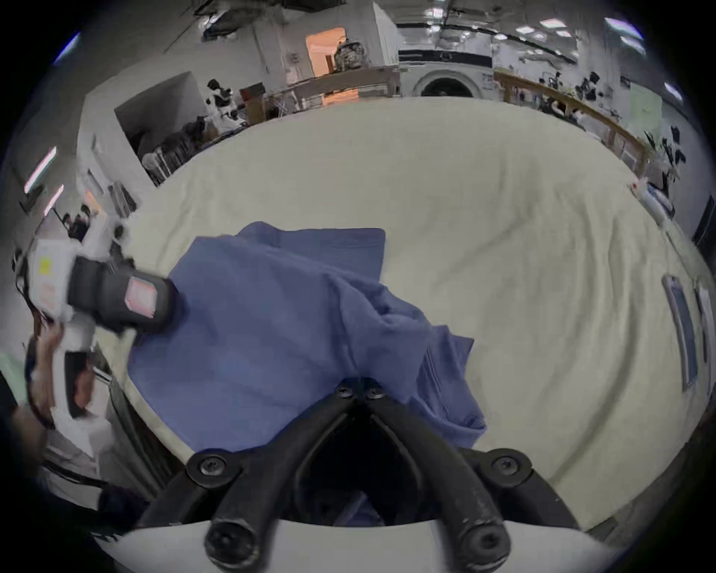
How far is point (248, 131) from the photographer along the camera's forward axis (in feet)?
2.391

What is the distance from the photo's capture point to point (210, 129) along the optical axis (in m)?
3.006

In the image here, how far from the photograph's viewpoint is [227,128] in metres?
2.624

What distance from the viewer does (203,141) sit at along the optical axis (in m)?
2.985
